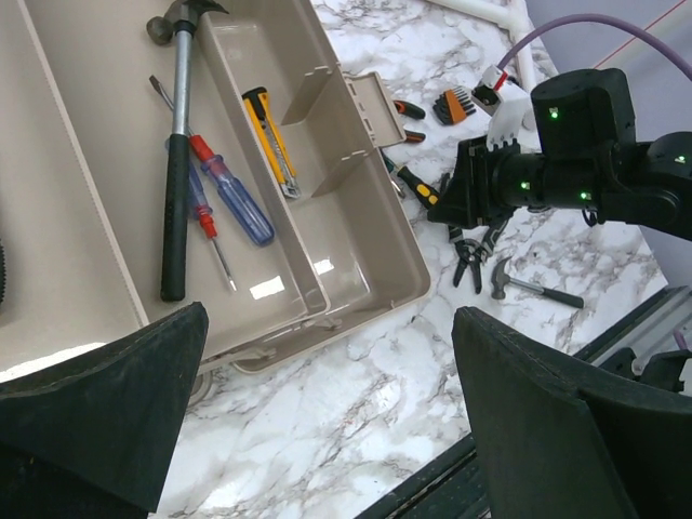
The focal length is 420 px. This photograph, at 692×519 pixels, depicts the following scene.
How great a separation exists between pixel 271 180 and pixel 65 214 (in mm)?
141

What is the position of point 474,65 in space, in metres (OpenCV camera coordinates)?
(0.206, -0.327, 0.691)

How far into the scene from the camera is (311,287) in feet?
1.100

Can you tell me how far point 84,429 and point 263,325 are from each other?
258 mm

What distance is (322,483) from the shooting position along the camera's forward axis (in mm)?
450

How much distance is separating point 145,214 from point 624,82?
399 mm

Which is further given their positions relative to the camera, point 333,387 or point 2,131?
point 333,387

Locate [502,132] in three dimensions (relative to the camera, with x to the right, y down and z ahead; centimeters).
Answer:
(16.2, -14.0, 44.5)

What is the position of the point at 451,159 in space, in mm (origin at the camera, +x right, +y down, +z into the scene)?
(151, -155, 623)

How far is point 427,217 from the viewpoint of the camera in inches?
21.81

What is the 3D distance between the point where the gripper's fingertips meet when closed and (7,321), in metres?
0.194

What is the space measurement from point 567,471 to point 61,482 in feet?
0.293

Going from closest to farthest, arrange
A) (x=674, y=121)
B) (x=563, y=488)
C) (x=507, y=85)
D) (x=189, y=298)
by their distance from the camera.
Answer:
(x=563, y=488), (x=189, y=298), (x=507, y=85), (x=674, y=121)

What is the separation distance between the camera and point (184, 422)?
416mm

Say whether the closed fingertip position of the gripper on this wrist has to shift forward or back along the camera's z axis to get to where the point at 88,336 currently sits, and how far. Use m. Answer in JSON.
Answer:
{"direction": "forward", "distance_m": 0.089}

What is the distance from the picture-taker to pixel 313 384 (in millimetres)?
471

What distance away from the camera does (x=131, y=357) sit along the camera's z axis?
0.323 ft

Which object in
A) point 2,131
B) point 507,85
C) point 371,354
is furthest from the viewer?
point 371,354

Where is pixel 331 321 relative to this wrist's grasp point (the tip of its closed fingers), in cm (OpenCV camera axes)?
(-0.9, 3.3, 23.4)

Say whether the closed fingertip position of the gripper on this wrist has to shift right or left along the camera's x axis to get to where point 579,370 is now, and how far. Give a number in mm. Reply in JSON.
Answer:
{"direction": "right", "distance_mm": 54}

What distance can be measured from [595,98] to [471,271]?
0.940ft

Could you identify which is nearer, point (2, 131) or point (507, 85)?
point (2, 131)

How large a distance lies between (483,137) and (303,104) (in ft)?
0.695

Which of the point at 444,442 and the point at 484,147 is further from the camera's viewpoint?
the point at 444,442

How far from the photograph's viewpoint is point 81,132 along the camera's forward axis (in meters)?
0.310

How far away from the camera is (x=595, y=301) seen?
664 millimetres

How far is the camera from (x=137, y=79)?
34.1cm
